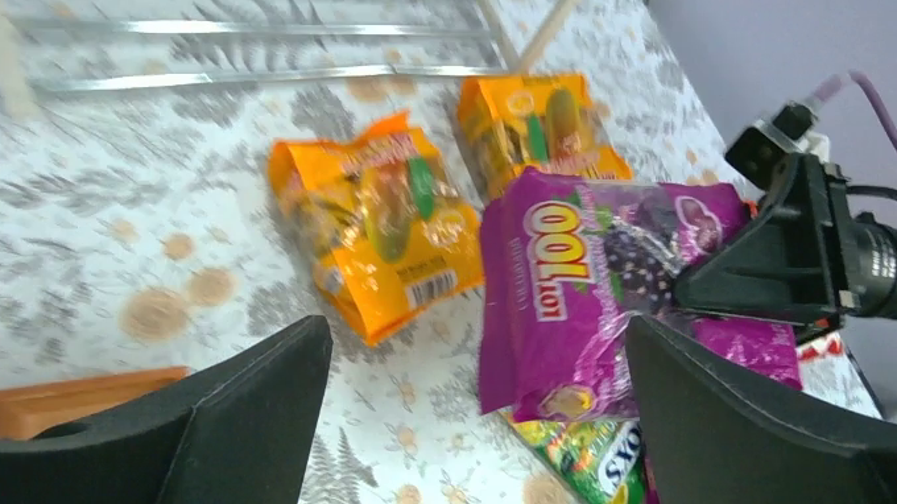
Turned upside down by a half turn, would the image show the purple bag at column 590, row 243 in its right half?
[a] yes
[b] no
b
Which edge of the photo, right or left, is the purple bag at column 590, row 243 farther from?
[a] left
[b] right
a
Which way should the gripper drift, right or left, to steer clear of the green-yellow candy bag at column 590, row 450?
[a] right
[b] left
b
